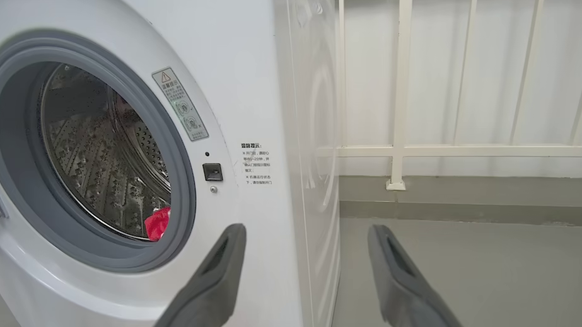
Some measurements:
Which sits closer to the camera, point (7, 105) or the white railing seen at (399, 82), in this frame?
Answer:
point (7, 105)
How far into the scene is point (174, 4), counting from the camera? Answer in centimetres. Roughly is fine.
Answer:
31 cm
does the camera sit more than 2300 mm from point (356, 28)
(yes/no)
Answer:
no
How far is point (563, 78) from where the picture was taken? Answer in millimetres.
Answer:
1078 mm
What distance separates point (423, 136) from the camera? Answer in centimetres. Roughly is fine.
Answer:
127 cm
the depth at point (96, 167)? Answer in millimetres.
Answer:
730 mm
